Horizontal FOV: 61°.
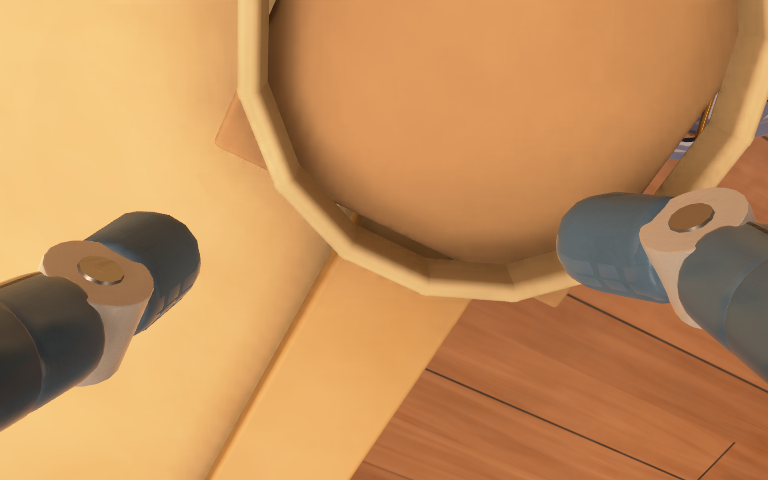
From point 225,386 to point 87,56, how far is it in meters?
0.103

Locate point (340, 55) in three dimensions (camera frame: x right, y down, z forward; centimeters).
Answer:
(-1.0, -4.2, 14.6)

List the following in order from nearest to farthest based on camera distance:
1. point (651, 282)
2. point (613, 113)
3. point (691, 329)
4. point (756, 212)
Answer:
point (651, 282) < point (613, 113) < point (756, 212) < point (691, 329)

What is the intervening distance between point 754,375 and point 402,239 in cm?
144.2

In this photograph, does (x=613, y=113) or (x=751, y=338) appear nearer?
(x=751, y=338)

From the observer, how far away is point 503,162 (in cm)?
15.8

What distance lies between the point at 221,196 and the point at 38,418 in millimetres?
99

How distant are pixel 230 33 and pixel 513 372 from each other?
4.135 feet

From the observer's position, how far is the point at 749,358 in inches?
3.21

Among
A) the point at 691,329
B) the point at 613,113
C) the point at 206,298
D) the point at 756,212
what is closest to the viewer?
the point at 613,113

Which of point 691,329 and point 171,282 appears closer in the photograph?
point 171,282

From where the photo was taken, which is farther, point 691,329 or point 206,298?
point 691,329

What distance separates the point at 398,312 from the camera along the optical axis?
0.590 feet

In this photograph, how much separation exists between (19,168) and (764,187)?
1277 mm

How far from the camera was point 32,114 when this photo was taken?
16.4 cm

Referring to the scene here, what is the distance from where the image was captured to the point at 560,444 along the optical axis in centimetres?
142.3

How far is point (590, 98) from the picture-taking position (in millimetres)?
152

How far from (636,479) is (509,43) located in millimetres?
1552

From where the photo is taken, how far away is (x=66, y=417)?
0.673 ft

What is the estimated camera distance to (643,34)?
14.6 centimetres

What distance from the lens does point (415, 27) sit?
0.144 m

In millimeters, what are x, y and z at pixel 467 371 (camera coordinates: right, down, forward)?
(172, 270, 1332)

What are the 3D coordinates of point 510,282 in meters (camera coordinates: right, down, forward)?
(0.031, 0.011, 0.161)
